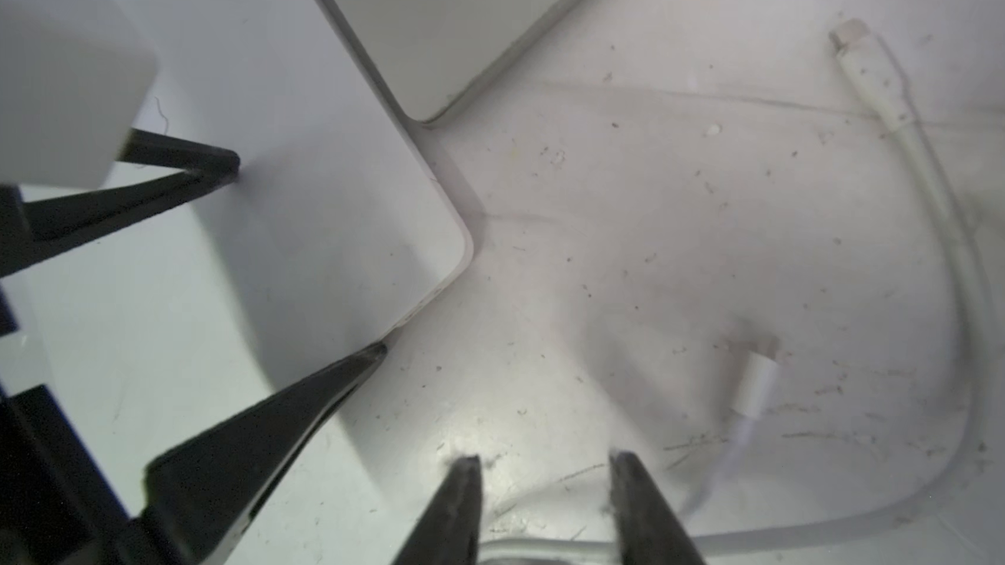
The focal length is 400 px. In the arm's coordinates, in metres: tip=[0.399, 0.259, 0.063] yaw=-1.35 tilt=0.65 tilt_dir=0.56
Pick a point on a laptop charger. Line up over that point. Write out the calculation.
Laptop charger: at (756, 379)
Going straight down, the gripper lands at: (576, 430)
Error right in the picture ≈ 0.057 m
Error up in the picture ≈ 0.018 m
Picture right, in the arm's axes = (cos(yaw), sin(yaw)) = (cos(-1.35), sin(-1.35)) = (0.219, -0.976)
Picture up, in the arm's axes = (-sin(yaw), cos(yaw)) = (0.976, 0.219)
Move = error right × picture right + error up × picture up = 0.057 × (0.219, -0.976) + 0.018 × (0.976, 0.219) = (0.030, -0.052) m
Goal = tip + move = (0.399, 0.259) + (0.030, -0.052) = (0.429, 0.207) m
Length of the move = √(0.030² + (-0.052)²) = 0.060 m
Lined up to begin with (within 0.02 m)? 0.060 ≥ 0.02, so no
